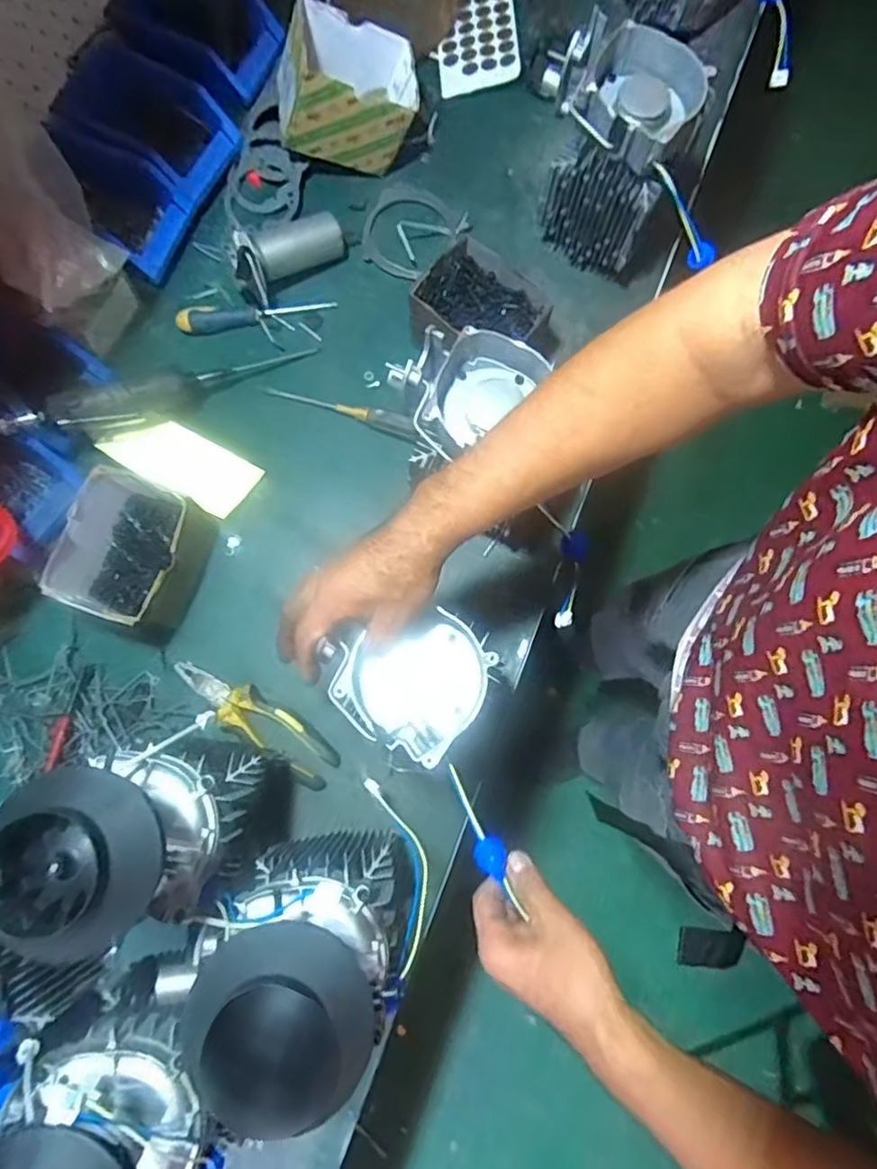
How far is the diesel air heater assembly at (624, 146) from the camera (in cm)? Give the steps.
Edge pixels: (644, 24), (603, 276)
Real size parallel to the image plane ≈ 28.7 cm
Size in pixels = √((644 − 603)² + (276 − 24)²) = 255 px
Focal length ≈ 620 px
Distance = focal length × real size / size in pixels = 620 × 28.7 / 255 = 69.8 cm
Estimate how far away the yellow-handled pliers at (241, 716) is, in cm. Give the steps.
Edge pixels: (177, 663), (335, 767)
Real size parallel to the image plane ≈ 20.6 cm
Size in pixels = √((335 − 177)² + (767 − 663)²) = 189 px
Distance = focal length × real size / size in pixels = 620 × 20.6 / 189 = 67.6 cm
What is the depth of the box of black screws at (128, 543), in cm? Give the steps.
Edge pixels: (64, 523), (199, 585)
Real size parallel to the image plane ≈ 16.0 cm
Size in pixels = √((199 − 64)² + (585 − 523)²) = 149 px
Distance = focal length × real size / size in pixels = 620 × 16.0 / 149 = 66.6 cm
